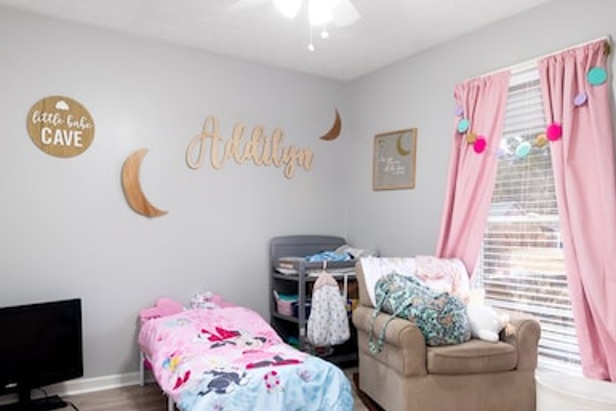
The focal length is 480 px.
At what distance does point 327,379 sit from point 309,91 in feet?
8.82

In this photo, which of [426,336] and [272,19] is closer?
[426,336]

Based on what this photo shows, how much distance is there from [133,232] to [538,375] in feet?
9.28

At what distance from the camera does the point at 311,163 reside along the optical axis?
14.7 ft

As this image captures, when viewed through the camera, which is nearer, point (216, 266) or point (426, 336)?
point (426, 336)

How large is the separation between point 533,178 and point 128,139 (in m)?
2.82

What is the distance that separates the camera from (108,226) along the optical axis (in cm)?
348

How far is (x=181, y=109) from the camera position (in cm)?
379

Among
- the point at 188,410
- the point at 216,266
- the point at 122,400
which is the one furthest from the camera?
the point at 216,266

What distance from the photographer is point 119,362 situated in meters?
3.50

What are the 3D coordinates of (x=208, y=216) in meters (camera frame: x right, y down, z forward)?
(-0.81, 0.10, 3.91)

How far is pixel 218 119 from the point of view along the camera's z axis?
13.0 ft

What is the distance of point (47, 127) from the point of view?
3.27 meters

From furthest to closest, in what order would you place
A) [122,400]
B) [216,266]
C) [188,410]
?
[216,266] → [122,400] → [188,410]

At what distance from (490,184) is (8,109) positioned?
3.24 m

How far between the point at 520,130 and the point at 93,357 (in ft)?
11.0

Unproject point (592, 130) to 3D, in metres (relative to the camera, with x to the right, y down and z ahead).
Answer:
(1.61, -0.42, 2.79)

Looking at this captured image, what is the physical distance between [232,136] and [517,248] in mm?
2332

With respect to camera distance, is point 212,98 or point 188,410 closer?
point 188,410

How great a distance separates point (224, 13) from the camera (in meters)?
3.25

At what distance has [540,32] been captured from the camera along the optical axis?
10.3ft

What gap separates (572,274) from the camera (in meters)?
2.81

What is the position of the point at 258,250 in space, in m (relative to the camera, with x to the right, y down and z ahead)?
(-0.43, 0.39, 4.14)
